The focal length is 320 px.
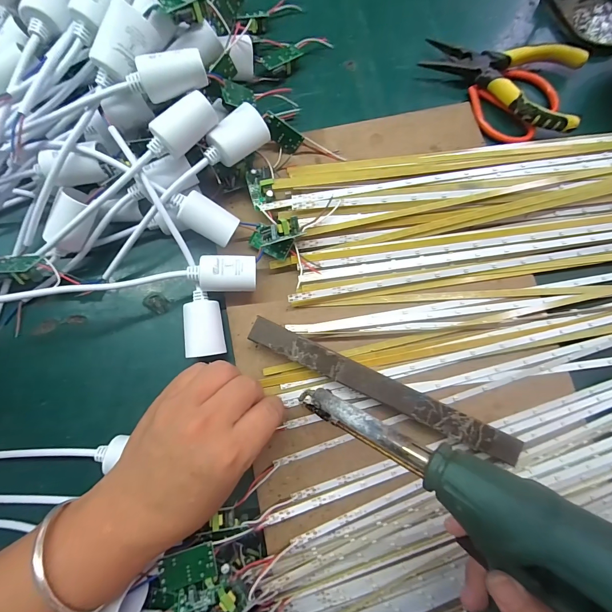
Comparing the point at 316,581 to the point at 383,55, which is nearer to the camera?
the point at 316,581

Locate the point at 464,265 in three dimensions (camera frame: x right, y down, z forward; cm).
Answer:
(13.6, -3.4, 27.6)

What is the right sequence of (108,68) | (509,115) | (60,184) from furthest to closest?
1. (509,115)
2. (60,184)
3. (108,68)

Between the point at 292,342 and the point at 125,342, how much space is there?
0.478 feet

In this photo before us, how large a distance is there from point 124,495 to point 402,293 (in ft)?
0.78

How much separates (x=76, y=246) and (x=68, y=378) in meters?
0.11

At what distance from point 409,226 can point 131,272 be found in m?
0.25

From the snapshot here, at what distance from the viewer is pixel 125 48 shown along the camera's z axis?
0.22 metres

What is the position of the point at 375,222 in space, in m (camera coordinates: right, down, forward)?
(0.059, -0.071, 0.273)

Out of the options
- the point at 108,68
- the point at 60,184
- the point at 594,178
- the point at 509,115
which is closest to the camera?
the point at 108,68

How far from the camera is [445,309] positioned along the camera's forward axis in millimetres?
274

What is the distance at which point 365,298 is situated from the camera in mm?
273

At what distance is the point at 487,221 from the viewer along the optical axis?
0.906 feet

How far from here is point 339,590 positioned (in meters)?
0.23

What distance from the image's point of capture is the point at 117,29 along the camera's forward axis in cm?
21.2

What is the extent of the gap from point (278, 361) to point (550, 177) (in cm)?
27.7

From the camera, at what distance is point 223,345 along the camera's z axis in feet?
0.86

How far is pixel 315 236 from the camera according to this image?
27.0 centimetres

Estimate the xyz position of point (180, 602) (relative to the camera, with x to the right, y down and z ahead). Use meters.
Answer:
(-0.084, 0.198, 0.216)

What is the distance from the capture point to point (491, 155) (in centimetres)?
28.3

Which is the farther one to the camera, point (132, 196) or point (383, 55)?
point (383, 55)

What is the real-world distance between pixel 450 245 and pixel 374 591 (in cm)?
27.0

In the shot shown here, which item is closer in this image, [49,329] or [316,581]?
[316,581]
